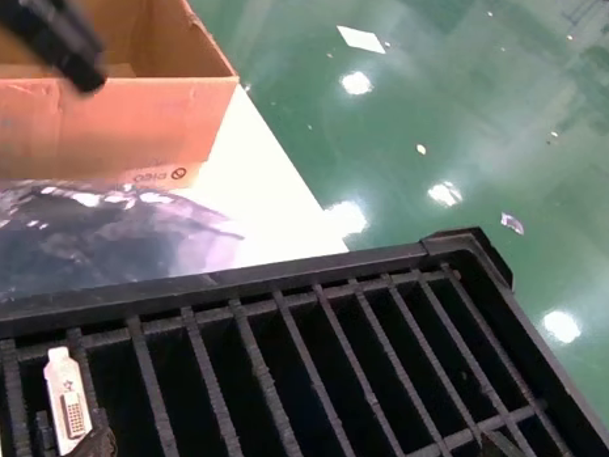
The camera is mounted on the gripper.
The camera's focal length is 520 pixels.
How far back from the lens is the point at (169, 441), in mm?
320
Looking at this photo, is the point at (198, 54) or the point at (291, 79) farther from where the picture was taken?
point at (291, 79)
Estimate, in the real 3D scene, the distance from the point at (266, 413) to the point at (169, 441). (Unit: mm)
74
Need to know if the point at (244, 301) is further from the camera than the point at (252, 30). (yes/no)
No.
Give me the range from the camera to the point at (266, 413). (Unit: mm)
367
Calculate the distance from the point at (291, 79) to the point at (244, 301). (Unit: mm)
1958
